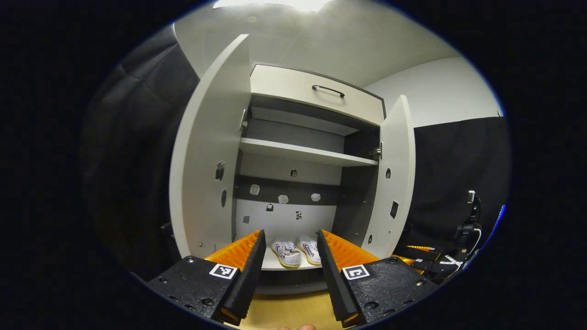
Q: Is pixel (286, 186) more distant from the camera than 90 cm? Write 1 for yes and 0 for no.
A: 0
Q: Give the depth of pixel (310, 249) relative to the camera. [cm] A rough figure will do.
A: Roughly 45 cm from the viewpoint.
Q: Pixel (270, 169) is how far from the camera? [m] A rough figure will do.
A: About 0.63 m.
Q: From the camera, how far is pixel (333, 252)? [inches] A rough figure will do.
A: About 4 in.
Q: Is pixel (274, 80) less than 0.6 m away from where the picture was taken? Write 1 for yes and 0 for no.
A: 1
